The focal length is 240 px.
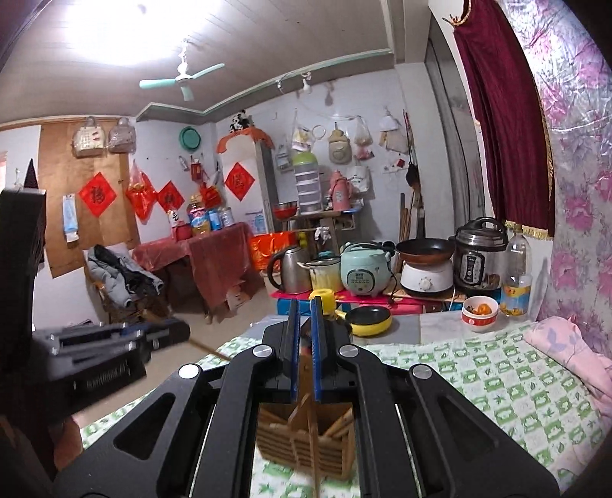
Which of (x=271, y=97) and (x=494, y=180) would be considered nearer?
(x=494, y=180)

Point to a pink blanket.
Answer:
[565, 344]

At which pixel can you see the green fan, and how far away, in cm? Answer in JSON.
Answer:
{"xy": [183, 78], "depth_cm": 103.5}

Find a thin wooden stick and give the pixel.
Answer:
[208,349]

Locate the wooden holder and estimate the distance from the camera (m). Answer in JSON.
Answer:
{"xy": [283, 440], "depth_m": 0.231}

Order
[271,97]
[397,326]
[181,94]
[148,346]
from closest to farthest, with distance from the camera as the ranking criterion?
[148,346] → [397,326] → [181,94] → [271,97]

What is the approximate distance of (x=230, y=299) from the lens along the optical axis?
6.761 ft

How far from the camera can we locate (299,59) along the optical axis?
1.688 meters

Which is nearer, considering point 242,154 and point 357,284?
point 357,284

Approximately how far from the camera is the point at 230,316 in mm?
1989

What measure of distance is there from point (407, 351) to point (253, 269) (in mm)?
1992

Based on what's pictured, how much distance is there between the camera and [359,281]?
924 millimetres

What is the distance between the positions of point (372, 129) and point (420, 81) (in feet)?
2.472

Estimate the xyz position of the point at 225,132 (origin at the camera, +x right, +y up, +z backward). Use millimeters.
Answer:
(-1117, 1545, -2848)

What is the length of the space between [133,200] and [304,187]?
181.6cm

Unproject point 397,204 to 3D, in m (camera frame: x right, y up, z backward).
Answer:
(0.946, 0.421, -2.287)

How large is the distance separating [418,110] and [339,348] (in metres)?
2.397

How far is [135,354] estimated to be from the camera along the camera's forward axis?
89 mm

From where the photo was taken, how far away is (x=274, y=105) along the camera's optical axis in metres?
2.496

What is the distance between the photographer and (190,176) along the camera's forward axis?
273.4cm

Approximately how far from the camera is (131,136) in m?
1.795
